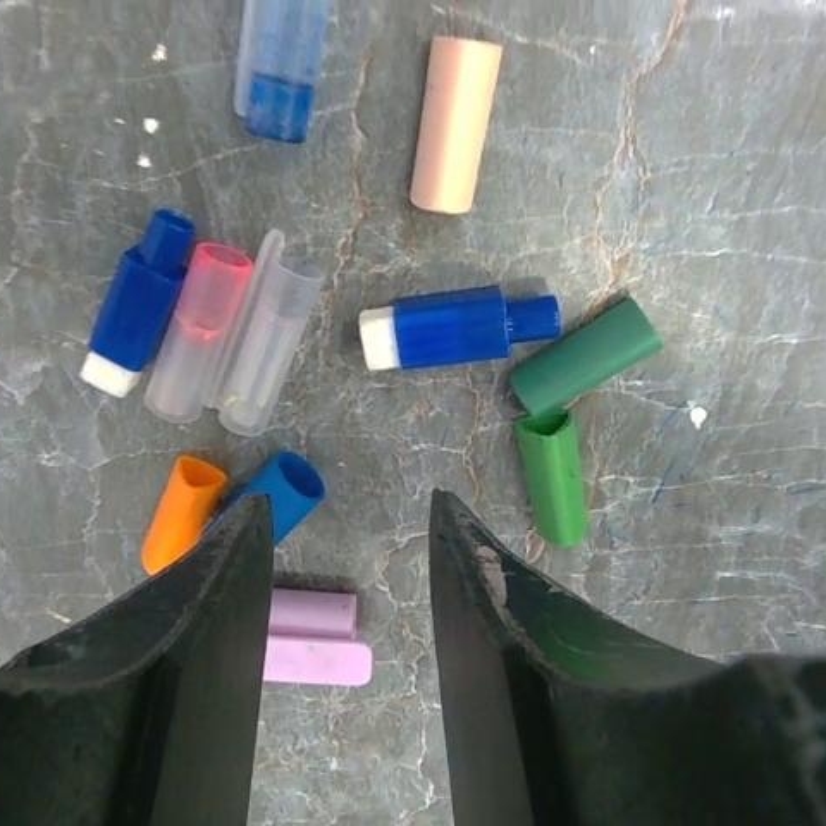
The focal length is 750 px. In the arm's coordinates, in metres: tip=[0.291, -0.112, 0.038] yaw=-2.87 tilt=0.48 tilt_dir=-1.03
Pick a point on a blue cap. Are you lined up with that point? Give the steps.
Blue cap: pixel (289, 480)
Where the gripper would land: (366, 443)
Offset right in the image ≈ -0.017 m
Offset up in the image ≈ -0.008 m
Image right, in the arm's axes = (cos(yaw), sin(yaw)) = (cos(-2.87), sin(-2.87)) = (-0.963, -0.268)
Image up, in the arm's axes = (-sin(yaw), cos(yaw)) = (0.268, -0.963)
Move = offset right × image right + offset up × image up = -0.017 × (-0.963, -0.268) + (-0.008) × (0.268, -0.963) = (0.014, 0.012) m
Target = tip + move = (0.291, -0.112) + (0.014, 0.012) = (0.305, -0.100) m
Distance to move = √(0.014² + 0.012²) = 0.018 m
Lined up (within 0.02 m)? 0.018 < 0.02, so yes
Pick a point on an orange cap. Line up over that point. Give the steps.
Orange cap: pixel (198, 480)
Where the gripper would land: (366, 443)
Offset right in the image ≈ -0.040 m
Offset up in the image ≈ -0.010 m
Image right, in the arm's axes = (cos(yaw), sin(yaw)) = (cos(-2.87), sin(-2.87)) = (-0.963, -0.268)
Image up, in the arm's axes = (-sin(yaw), cos(yaw)) = (0.268, -0.963)
Move = offset right × image right + offset up × image up = -0.040 × (-0.963, -0.268) + (-0.010) × (0.268, -0.963) = (0.036, 0.020) m
Target = tip + move = (0.291, -0.112) + (0.036, 0.020) = (0.327, -0.092) m
Distance to move = √(0.036² + 0.020²) = 0.041 m
Already lined up (within 0.02 m)? 0.041 ≥ 0.02, so no
